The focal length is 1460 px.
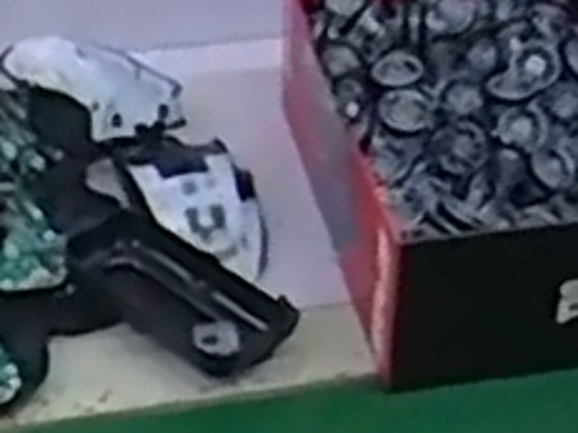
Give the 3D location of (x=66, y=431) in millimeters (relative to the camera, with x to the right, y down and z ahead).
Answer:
(-97, 94, 639)

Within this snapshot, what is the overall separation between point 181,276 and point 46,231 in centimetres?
7.3

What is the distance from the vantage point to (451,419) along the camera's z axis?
2.144 feet

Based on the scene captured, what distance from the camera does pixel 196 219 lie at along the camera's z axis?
72.2 centimetres

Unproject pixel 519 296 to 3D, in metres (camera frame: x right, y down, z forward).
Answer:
(0.102, 0.036, 0.646)

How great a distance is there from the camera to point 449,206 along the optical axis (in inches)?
26.23

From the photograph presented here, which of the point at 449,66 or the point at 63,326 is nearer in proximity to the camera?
the point at 63,326

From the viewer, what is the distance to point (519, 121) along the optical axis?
2.480ft

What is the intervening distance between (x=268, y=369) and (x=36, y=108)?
0.222m

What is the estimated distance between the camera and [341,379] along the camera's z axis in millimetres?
667

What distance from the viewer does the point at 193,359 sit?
66.7 centimetres

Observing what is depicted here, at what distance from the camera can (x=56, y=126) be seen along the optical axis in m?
0.786

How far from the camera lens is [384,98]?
719 millimetres

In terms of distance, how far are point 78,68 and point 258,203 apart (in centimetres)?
16.2

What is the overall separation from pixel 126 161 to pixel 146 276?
84 millimetres

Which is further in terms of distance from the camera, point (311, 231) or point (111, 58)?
point (111, 58)

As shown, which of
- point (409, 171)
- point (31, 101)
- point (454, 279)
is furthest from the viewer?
point (31, 101)

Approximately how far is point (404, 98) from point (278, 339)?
0.140 metres

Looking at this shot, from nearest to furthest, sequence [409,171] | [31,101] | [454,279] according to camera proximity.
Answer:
[454,279] < [409,171] < [31,101]

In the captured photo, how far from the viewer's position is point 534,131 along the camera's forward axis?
0.756m

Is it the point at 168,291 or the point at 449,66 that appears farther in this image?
the point at 449,66

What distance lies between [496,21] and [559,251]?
0.197 meters

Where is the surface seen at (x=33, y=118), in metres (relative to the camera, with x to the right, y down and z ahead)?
(-0.137, -0.052, 0.796)
